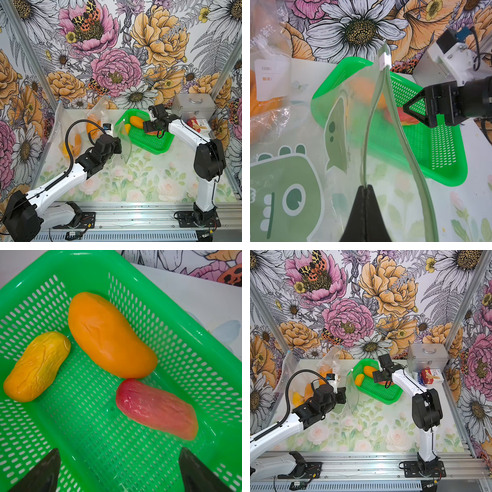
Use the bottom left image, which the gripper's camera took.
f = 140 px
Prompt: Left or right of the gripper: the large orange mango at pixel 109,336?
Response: Left

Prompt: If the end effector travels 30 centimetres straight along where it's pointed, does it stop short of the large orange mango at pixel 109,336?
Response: No

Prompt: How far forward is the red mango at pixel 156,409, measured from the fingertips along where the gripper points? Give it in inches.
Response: 3.0 inches

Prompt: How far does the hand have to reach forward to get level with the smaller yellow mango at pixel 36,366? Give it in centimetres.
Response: 12.0 centimetres

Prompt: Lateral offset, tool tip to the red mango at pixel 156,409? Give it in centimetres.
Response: Right: 4.7 centimetres

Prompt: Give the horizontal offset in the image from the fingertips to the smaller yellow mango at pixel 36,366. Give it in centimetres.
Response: Left: 12.2 centimetres

